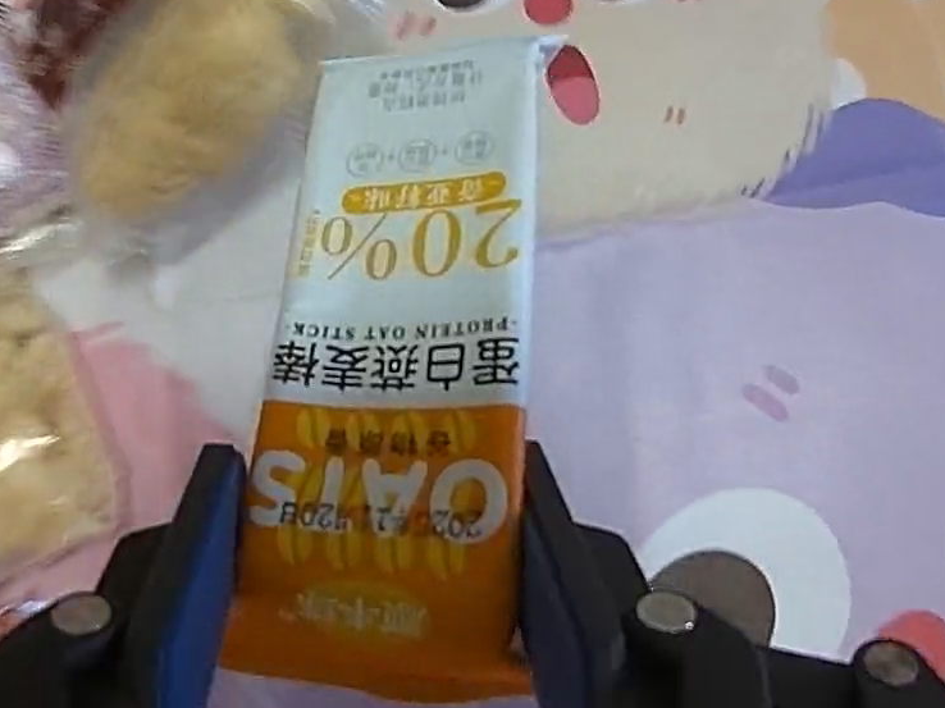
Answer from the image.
**Wider than 8 centimeters? I mean the yellow cake packet. (yes/no)**
no

**How far into the scene is the yellow cake packet, counting from the camera? Roughly is fine.**
around 10 centimeters

